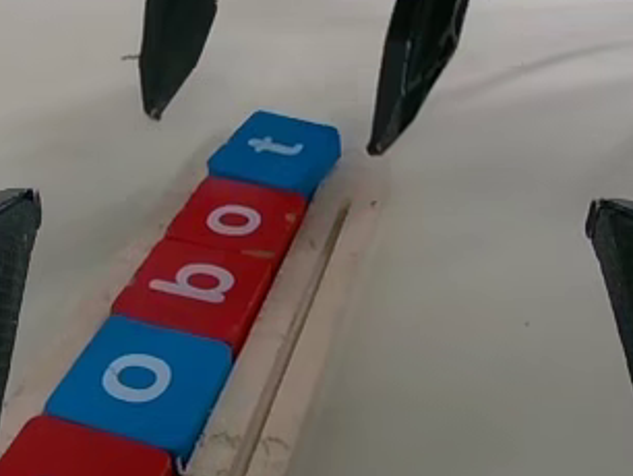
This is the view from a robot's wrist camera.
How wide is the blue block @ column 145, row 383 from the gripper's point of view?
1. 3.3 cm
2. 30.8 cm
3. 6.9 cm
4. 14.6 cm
1.
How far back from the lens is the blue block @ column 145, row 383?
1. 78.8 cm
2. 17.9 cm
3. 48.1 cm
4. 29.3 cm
2.
